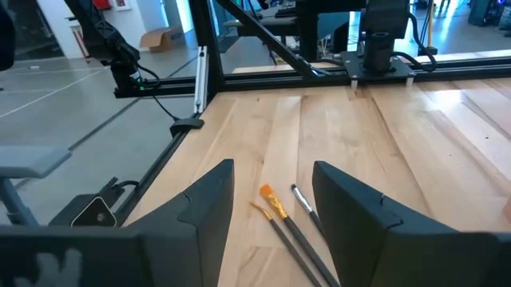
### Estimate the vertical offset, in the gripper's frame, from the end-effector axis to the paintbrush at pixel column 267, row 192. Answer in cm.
Down by 10.6 cm.

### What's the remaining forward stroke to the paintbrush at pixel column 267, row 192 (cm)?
Approximately 17.1 cm.

